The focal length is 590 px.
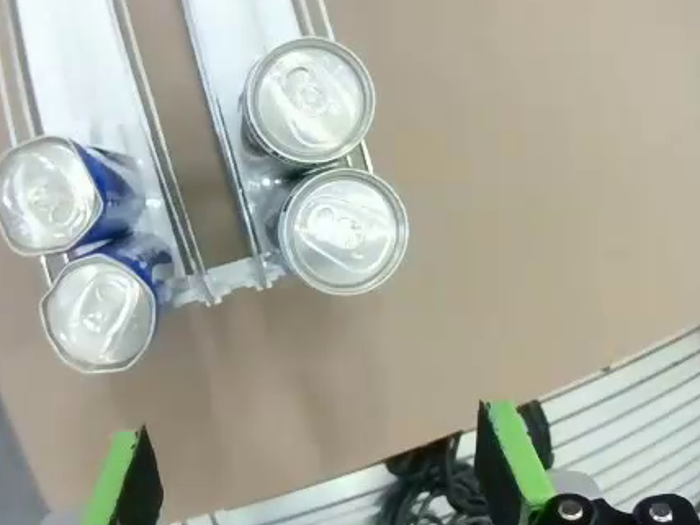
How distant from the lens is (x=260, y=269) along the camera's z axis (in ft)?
1.263

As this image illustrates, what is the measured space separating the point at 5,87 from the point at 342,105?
0.828 feet

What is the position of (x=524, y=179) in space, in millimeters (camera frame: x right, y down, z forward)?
(129, -60, 423)

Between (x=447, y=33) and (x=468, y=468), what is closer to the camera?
(x=447, y=33)

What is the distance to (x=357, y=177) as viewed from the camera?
25.1 centimetres

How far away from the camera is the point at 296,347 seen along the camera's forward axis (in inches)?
15.74

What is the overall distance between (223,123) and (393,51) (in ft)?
0.420

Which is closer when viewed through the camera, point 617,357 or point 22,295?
point 22,295

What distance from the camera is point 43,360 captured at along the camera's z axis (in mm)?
365

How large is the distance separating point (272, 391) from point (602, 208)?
0.939ft

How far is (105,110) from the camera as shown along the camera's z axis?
1.155 feet

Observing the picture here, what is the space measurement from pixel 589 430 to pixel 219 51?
0.546 meters

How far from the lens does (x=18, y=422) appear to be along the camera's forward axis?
1.197 feet

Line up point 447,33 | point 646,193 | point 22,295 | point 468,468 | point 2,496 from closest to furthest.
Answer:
1. point 22,295
2. point 447,33
3. point 646,193
4. point 468,468
5. point 2,496

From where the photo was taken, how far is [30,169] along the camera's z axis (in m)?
0.225

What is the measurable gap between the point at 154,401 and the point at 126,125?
0.187 m

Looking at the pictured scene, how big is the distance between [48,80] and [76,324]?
19.8 centimetres

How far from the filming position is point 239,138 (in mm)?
371

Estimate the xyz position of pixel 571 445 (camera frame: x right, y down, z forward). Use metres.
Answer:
(0.251, 0.204, 0.616)

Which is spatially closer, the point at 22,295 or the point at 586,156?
the point at 22,295

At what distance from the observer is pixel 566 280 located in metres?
0.439

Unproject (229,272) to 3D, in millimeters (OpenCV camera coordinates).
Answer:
(-78, 7, 381)

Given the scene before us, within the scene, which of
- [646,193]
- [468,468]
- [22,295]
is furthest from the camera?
[468,468]
